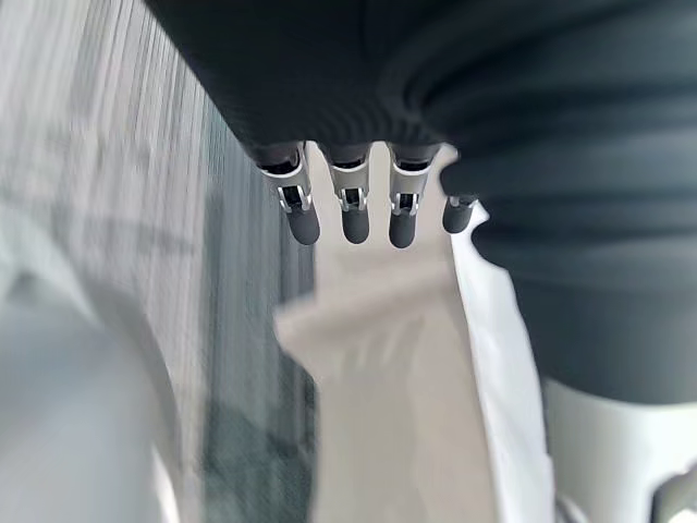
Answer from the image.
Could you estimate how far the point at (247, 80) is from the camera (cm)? 6.8 cm.
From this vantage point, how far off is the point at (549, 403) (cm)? 6.7 cm.
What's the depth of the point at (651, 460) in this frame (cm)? 5.5 cm.
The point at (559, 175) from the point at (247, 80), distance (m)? 0.062 m.
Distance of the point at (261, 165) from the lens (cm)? 11.4 cm.
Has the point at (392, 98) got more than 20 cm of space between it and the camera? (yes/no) No.
